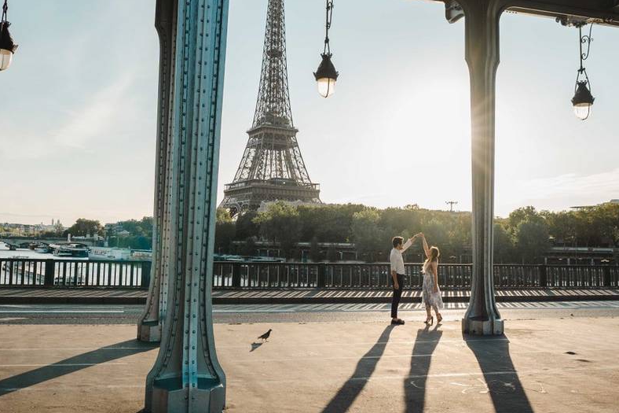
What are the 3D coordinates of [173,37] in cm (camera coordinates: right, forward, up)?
(-200, 825, 247)

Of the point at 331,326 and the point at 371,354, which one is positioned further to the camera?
the point at 331,326

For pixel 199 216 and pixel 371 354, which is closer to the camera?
pixel 199 216

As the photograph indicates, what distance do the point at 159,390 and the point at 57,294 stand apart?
39.0ft

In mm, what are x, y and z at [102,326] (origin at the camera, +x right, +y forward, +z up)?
(-3641, 9684, -2102)

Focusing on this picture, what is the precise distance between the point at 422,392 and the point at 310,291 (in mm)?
12694

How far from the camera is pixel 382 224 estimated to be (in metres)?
78.1

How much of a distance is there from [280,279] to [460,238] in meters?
61.1

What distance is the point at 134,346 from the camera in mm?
7606

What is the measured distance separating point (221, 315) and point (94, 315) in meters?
2.68

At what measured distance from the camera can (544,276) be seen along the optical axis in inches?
851

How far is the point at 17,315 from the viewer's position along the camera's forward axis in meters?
11.2

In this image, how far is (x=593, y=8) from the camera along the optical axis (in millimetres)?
10718

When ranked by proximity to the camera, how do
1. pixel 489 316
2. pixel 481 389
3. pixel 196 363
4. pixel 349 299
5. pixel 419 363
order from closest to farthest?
1. pixel 196 363
2. pixel 481 389
3. pixel 419 363
4. pixel 489 316
5. pixel 349 299

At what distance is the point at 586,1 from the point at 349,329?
7.44m

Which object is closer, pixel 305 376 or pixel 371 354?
pixel 305 376

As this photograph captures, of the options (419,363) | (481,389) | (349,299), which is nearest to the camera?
(481,389)

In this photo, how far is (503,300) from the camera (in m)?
17.6

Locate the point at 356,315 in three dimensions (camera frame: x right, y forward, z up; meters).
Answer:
(1.09, 13.16, -2.55)

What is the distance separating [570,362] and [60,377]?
235 inches

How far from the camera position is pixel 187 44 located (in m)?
4.78

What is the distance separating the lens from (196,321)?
4.63 meters

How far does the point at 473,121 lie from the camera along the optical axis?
9986 mm
